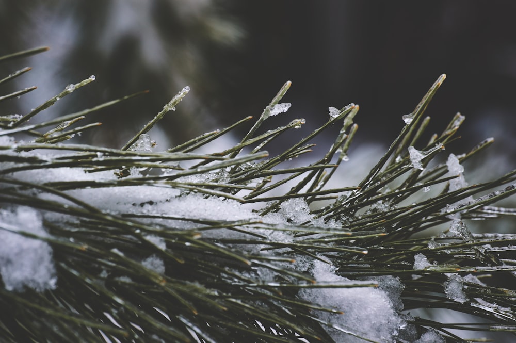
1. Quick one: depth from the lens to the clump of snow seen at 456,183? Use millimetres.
166
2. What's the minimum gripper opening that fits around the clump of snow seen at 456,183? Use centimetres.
0.5
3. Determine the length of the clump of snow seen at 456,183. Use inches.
0.7
